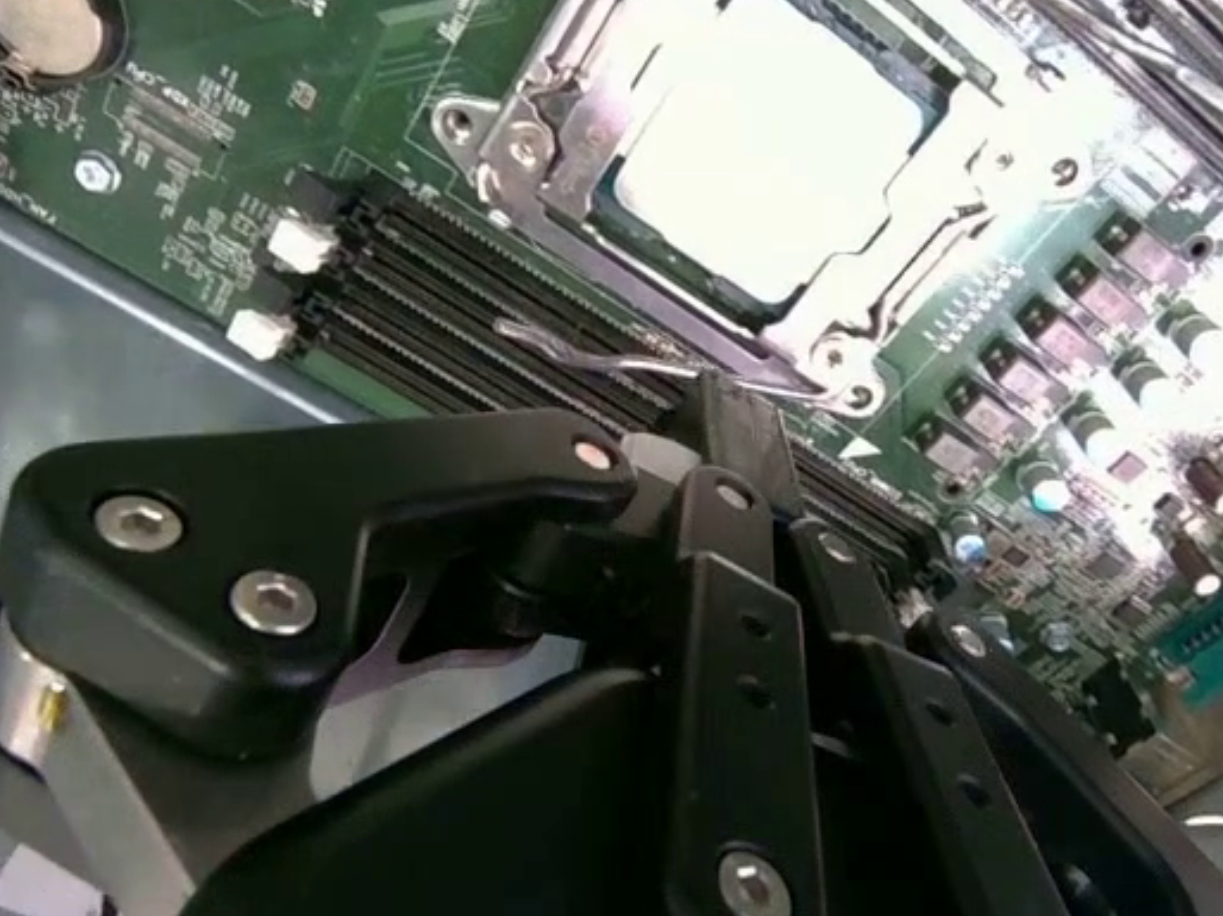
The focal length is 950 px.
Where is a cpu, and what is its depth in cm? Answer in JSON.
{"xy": [781, 141], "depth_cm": 16.2}
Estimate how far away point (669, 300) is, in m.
0.185
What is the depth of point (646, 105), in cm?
16.1
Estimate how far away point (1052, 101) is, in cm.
16.3
